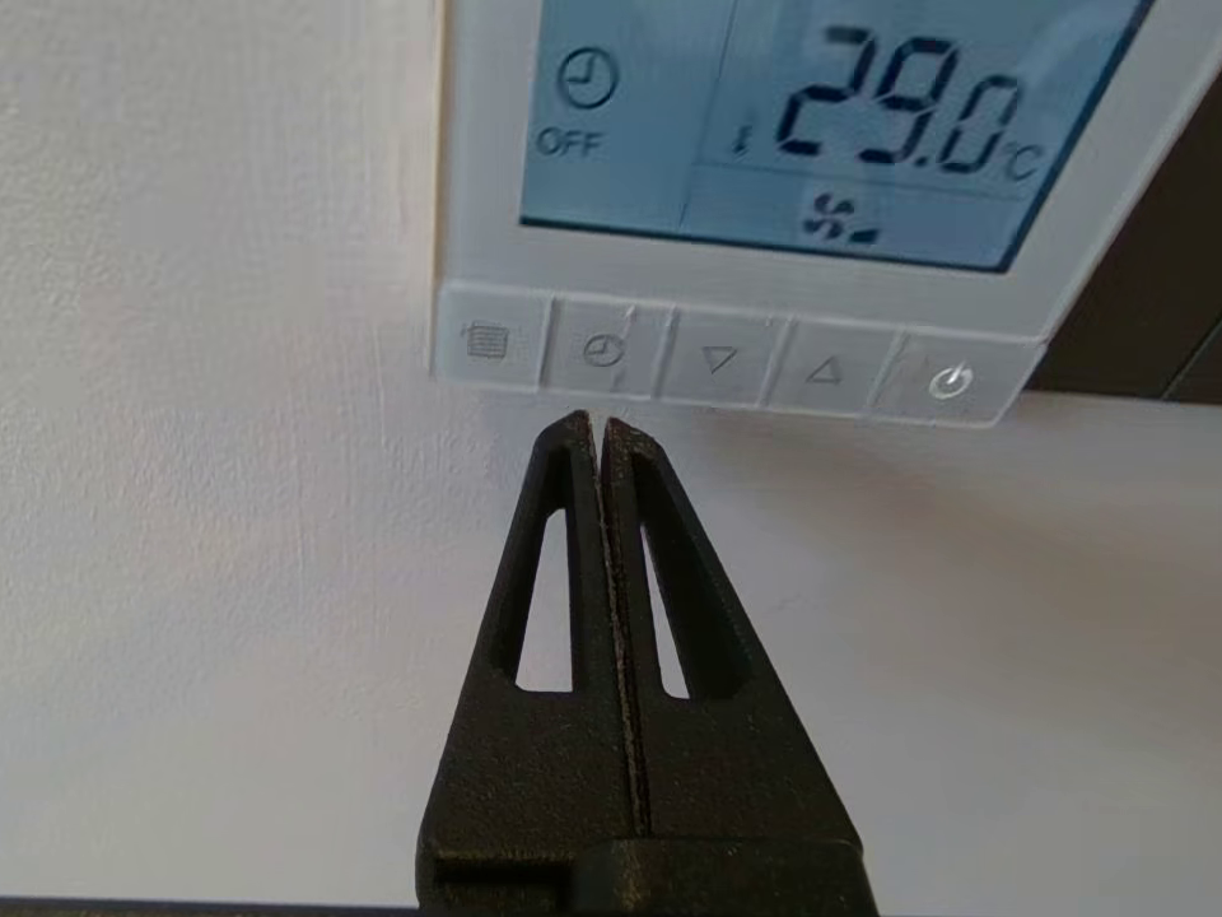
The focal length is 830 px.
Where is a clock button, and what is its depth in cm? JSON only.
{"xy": [605, 350], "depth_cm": 11.4}
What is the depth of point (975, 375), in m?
0.117
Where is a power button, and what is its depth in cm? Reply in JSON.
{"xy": [951, 380], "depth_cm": 11.7}
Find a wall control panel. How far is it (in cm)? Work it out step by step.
Location: (732, 192)
Endpoints: (439, 213), (1128, 213)
Size in the image = 1128 − 439 = 689 px
Real size ≈ 8.5 cm
Depth = focal length × real size ÷ size in the image = 830 × 8.5 ÷ 689 = 10.2 cm
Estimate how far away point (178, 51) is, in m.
0.103
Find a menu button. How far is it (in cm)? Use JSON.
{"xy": [486, 341], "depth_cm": 11.3}
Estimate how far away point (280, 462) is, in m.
0.147
